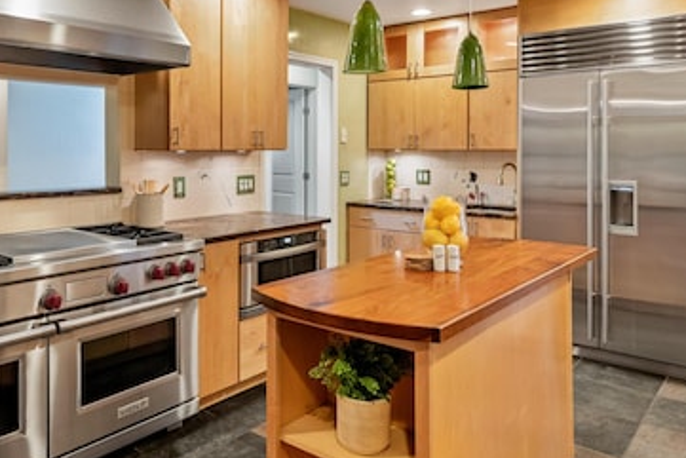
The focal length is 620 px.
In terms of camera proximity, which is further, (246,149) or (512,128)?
(512,128)

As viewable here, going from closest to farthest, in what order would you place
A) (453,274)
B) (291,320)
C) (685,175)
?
(291,320), (453,274), (685,175)

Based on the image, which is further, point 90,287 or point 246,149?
point 246,149

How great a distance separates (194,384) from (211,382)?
8.6 inches

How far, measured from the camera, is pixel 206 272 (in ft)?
10.1

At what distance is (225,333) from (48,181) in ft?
4.27

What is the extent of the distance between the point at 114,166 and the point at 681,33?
336 cm

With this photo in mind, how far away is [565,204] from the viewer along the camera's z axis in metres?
4.32

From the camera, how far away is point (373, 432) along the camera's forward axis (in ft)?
5.69

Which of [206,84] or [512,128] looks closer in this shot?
[206,84]

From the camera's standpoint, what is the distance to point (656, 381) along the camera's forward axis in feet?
13.2

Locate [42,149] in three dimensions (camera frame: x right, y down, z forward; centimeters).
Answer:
(-167, -44, 323)

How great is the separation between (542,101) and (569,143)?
13.2 inches

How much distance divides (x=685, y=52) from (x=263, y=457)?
331 cm

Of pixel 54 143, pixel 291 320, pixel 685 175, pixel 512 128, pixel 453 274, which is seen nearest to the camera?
pixel 291 320

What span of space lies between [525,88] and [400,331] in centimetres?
334

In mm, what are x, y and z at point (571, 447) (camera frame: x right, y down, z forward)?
(910, 890, 2700)

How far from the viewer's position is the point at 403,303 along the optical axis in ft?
5.65

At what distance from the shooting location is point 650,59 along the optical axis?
13.1 ft

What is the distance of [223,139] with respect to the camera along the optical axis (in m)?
3.50

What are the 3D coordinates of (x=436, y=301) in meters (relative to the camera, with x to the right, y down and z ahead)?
(0.25, 0.20, 1.76)

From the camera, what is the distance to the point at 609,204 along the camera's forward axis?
415 cm

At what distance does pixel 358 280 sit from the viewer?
2.01 meters
